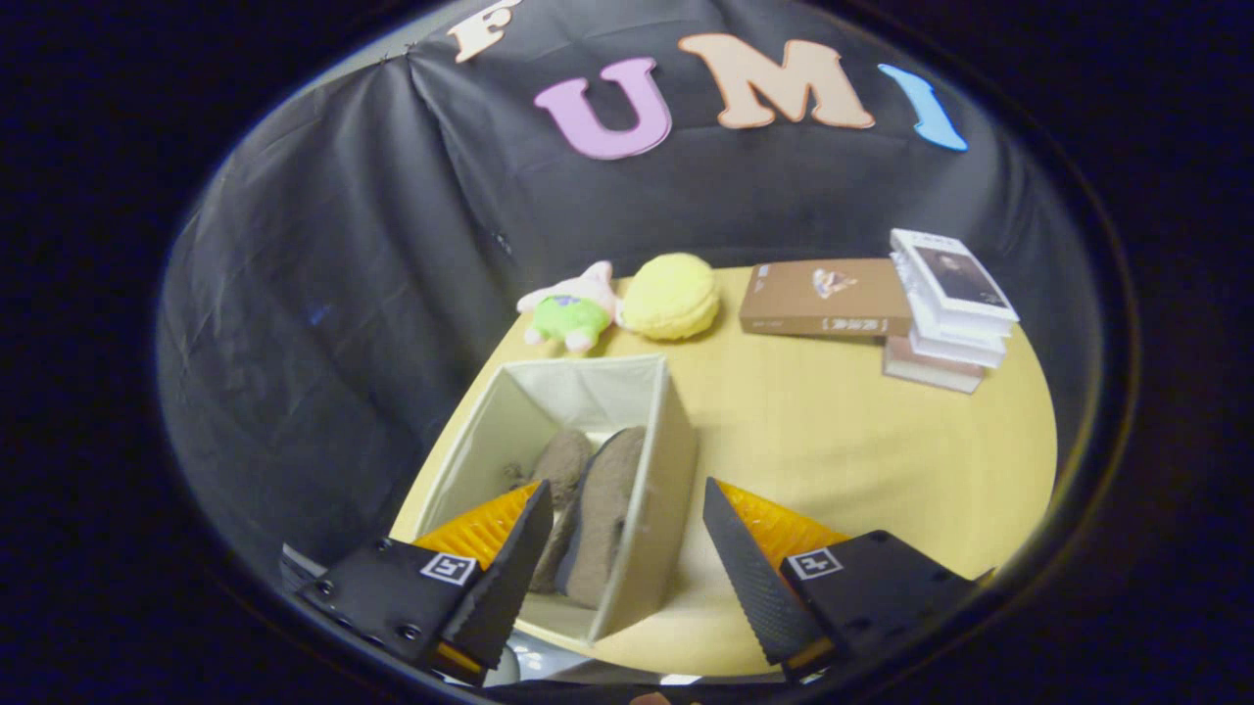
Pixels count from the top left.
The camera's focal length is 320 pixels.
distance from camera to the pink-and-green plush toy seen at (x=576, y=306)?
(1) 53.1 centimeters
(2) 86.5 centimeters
(1) 53.1 centimeters
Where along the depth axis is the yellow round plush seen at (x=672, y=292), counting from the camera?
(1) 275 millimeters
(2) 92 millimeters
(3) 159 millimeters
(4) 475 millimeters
(4) 475 millimeters
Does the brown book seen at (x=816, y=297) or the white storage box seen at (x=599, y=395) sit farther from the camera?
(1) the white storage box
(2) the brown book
(2) the brown book
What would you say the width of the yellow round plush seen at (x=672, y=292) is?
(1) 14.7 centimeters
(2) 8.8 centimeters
(1) 14.7 centimeters
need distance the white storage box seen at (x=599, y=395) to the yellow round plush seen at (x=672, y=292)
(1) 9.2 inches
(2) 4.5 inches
(1) 9.2 inches
